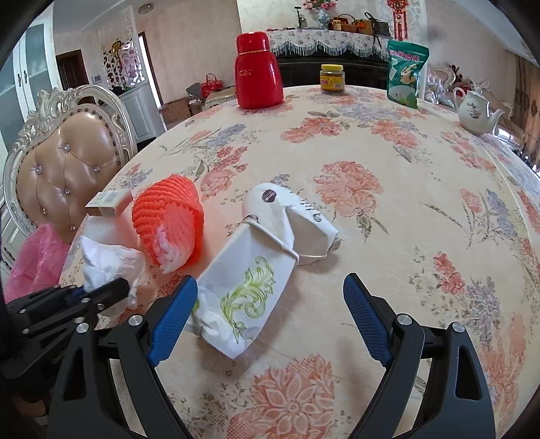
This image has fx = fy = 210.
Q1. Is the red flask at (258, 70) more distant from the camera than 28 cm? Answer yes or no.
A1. Yes

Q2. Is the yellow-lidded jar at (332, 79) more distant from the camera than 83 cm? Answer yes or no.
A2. No

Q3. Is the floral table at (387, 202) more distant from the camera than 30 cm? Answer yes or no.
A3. No

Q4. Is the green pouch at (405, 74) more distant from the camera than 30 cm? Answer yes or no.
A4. Yes

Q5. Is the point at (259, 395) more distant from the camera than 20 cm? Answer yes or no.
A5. No

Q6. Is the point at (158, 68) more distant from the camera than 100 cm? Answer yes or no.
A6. Yes

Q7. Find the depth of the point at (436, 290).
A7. Approximately 13.8 cm

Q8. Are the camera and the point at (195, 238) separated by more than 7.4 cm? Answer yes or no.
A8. Yes

